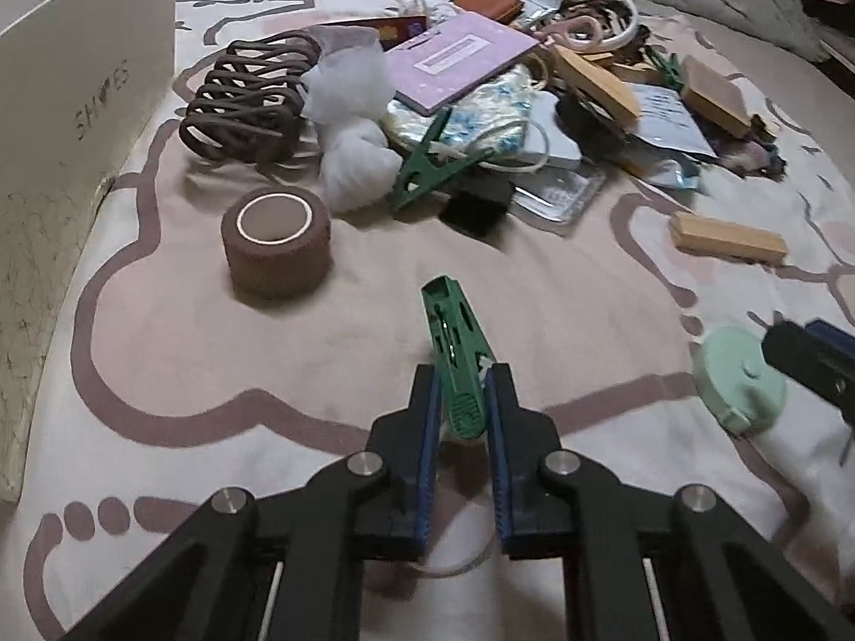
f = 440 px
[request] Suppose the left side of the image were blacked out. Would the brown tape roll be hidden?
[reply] Yes
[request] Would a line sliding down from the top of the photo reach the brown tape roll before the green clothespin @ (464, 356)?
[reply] Yes
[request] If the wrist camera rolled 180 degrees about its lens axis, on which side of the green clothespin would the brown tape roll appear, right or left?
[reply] Right
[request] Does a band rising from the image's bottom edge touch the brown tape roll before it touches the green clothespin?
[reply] No
